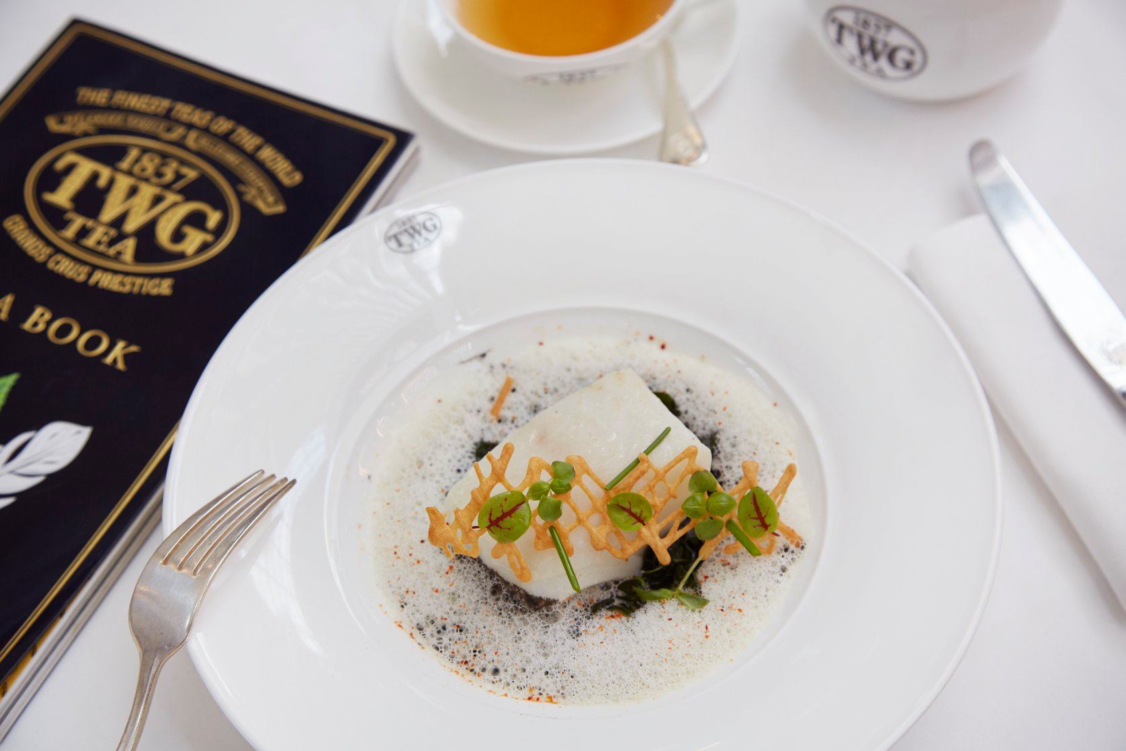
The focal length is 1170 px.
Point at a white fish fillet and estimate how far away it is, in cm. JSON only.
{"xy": [604, 449], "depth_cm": 41.8}
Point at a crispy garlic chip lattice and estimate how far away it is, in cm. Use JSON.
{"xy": [594, 511], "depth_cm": 40.5}
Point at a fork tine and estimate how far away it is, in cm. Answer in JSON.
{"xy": [214, 518], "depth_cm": 38.6}
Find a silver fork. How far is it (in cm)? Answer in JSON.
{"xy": [187, 581], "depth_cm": 37.7}
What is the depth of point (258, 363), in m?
0.416
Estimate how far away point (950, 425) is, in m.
0.396
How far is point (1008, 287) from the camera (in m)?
0.451
